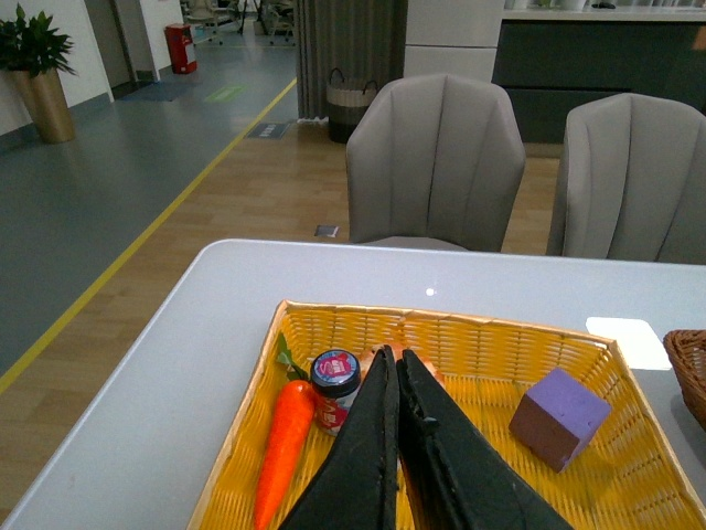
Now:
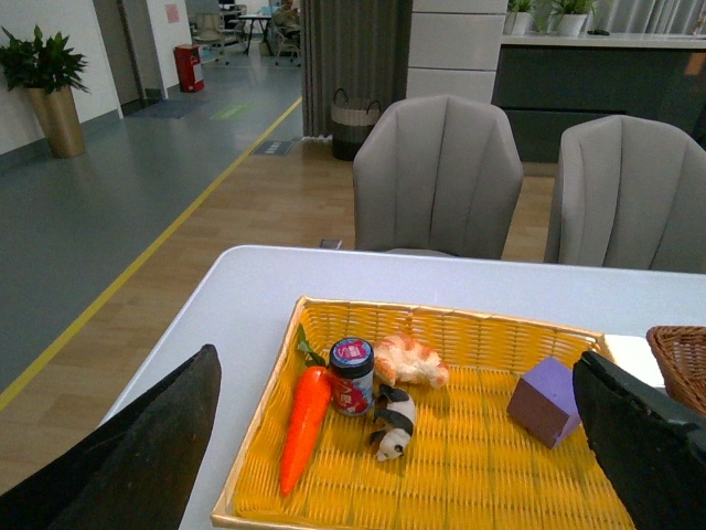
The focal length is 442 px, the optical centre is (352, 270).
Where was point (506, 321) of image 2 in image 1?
[508, 326]
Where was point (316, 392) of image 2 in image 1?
[296, 411]
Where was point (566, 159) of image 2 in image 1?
[572, 141]
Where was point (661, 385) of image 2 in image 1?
[677, 393]
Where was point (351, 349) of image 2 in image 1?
[334, 364]
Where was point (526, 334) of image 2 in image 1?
[530, 339]
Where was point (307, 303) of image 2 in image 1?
[289, 307]
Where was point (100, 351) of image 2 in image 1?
[90, 345]
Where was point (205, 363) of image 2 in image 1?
on the gripper
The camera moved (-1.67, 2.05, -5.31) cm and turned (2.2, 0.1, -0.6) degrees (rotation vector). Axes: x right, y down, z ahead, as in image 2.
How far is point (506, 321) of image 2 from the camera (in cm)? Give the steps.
Same point in image 1: (508, 326)
Lens distortion: small
Corrected for the turn = (508, 326) rotated by (-2.2, -0.1, 0.6) degrees = (507, 345)
Shift in y = 345 − 321 = 24 px
Pixels from centre = 345 − 270 = 75 px
Depth = (focal length × move down − pixels from centre × move ahead) ÷ shift = (442 × 2.05 − 75 × (-5.31)) ÷ 24 = (906.1 − (-398.25)) ÷ 24 = 1304.35 ÷ 24 = 54.3 cm
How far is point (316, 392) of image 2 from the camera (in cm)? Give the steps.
Same point in image 1: (296, 411)
Lens distortion: small
Corrected for the turn = (296, 411) rotated by (-2.2, -0.1, 0.6) degrees = (293, 429)
Shift in y = 429 − 392 = 37 px
Pixels from centre = 429 − 270 = 159 px
Depth = (focal length × move down − pixels from centre × move ahead) ÷ shift = (442 × 2.05 − 159 × (-5.31)) ÷ 37 = (906.1 − (-844.29)) ÷ 37 = 1750.39 ÷ 37 = 47.3 cm
